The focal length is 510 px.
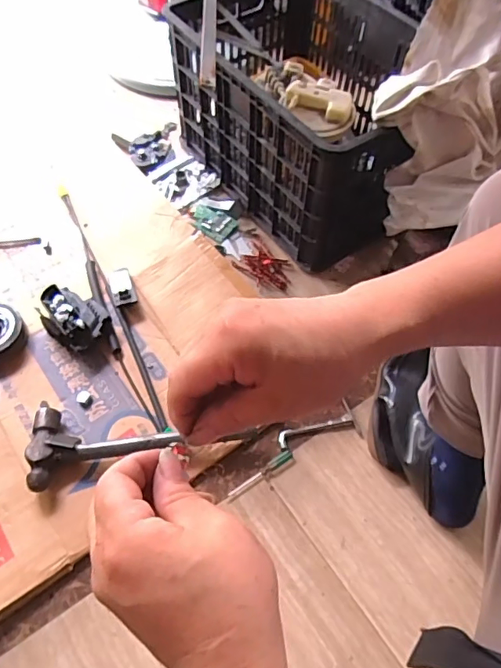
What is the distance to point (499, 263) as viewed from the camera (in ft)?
0.966

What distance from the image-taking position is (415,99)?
2.275 feet

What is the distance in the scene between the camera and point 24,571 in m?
0.670

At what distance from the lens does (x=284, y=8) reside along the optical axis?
106.3cm

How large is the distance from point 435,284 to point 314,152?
1.724 feet

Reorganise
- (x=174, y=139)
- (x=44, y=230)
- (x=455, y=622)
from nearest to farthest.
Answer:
(x=455, y=622) → (x=44, y=230) → (x=174, y=139)

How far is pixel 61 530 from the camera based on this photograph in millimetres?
699

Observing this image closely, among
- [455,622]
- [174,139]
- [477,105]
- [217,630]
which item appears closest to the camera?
[217,630]

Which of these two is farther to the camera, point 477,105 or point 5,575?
point 477,105

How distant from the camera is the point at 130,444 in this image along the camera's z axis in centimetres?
73.1

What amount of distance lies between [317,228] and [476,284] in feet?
1.994

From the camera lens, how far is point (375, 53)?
0.990 meters

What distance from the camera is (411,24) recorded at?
907 millimetres

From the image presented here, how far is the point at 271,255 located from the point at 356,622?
614mm

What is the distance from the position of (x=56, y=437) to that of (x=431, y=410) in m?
0.518

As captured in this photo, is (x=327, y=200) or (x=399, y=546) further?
(x=327, y=200)

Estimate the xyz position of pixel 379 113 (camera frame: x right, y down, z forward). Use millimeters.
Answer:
(178, -308, 715)

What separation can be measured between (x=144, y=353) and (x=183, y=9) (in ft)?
2.106

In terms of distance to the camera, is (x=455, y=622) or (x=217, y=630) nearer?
(x=217, y=630)

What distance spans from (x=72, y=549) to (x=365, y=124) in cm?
98.7

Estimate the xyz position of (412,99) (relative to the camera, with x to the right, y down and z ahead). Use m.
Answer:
(0.217, -0.317, 0.695)

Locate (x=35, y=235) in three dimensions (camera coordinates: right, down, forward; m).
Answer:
(-0.422, -0.194, 0.984)

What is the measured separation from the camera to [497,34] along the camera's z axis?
817 mm
